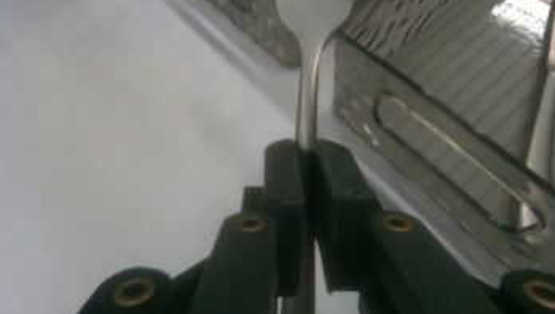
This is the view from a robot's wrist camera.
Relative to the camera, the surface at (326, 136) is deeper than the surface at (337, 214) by 15.2 cm.
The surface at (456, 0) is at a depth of 24.2 cm.
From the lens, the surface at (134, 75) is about 25.4 cm away.
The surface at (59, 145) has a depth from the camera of 23.7 cm.
